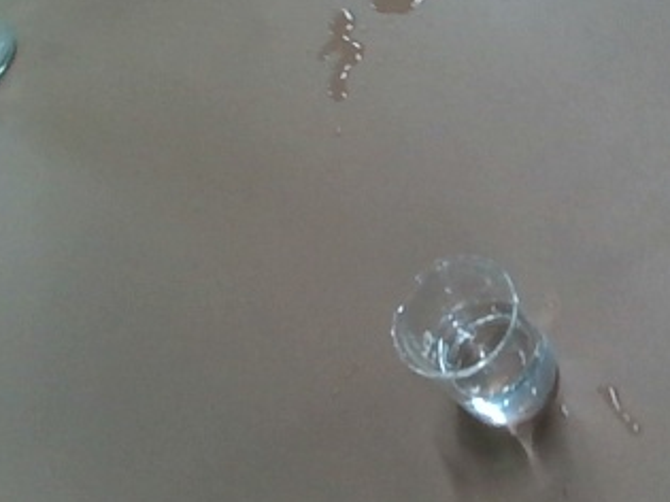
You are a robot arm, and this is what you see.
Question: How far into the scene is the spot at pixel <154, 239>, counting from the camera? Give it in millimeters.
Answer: The depth is 485 mm.

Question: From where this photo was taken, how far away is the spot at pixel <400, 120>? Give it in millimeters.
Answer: Maybe 437 mm.

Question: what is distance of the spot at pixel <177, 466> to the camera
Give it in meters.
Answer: Roughly 0.394 m from the viewpoint.

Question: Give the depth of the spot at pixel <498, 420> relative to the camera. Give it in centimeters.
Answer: Depth: 31.9 cm.

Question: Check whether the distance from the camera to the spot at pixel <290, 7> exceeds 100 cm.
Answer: No

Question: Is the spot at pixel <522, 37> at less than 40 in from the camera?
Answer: Yes

